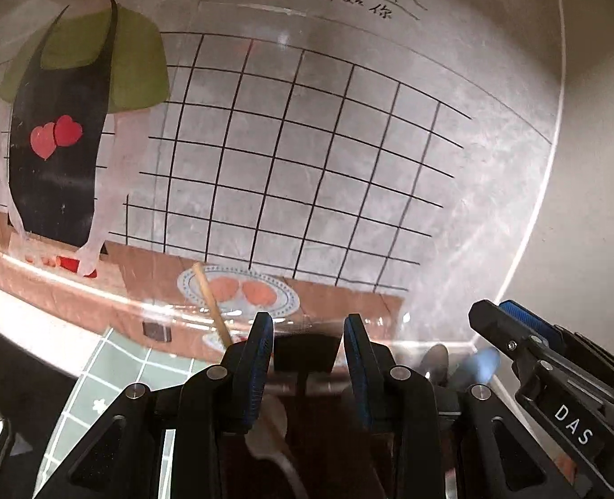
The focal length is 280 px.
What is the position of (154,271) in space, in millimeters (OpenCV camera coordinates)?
(-144, 21, 232)

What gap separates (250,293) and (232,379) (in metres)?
0.174

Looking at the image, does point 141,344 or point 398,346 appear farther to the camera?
point 398,346

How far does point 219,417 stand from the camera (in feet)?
0.215

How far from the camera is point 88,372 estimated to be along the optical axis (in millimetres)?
179

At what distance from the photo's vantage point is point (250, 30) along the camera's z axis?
0.159 meters

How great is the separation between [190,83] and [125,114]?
62 mm

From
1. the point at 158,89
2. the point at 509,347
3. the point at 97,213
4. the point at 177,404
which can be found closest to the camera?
the point at 177,404

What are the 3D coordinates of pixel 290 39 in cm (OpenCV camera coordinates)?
(-1.3, -16.0, 16.6)

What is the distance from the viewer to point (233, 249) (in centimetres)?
23.2

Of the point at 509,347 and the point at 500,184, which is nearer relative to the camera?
the point at 509,347

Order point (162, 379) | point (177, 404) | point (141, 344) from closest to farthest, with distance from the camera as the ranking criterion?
point (177, 404), point (162, 379), point (141, 344)

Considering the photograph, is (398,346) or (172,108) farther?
(398,346)

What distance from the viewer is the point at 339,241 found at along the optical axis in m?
0.239

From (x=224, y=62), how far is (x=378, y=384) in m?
0.222

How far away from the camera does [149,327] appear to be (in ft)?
0.792

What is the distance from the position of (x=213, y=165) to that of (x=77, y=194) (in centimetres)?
14.5

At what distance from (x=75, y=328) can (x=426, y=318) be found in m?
0.412

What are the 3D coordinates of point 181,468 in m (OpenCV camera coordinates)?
(-0.028, 0.049, 0.042)

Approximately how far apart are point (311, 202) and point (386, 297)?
125mm

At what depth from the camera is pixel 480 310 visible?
132 mm

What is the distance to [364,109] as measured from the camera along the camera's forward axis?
0.194 m

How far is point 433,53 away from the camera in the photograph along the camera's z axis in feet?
0.574
